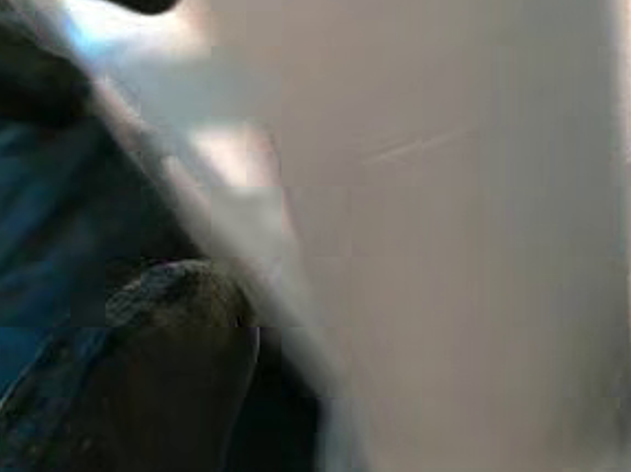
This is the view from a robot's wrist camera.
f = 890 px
Query: What's the distance from my viewpoint to the surface at (71, 374)? Round it. Spell it out.
Result: Eight centimetres
Query: Estimate how far the surface at (14, 200) lies from the surface at (115, 356) in the physical scene. Round it. Spell it out.
Result: Twenty-four centimetres
Query: Please tell me the depth of the surface at (124, 3) as seen from the camera. Round it. Spell it out.
Result: Twenty-five centimetres
Query: what depth is the surface at (155, 426) at
Round it. Spell it out.
Result: Eight centimetres
Query: Looking at this photo, is the surface at (40, 453) or the surface at (14, 200) farther from where the picture was taken?
Result: The surface at (14, 200)
Query: What depth does the camera see the surface at (207, 339) at? Round it. Spell it out.
Result: Nine centimetres
Query: Kindly provide the distance between the surface at (207, 339) and the surface at (124, 3). Round it. Spell it out.
Result: Eighteen centimetres
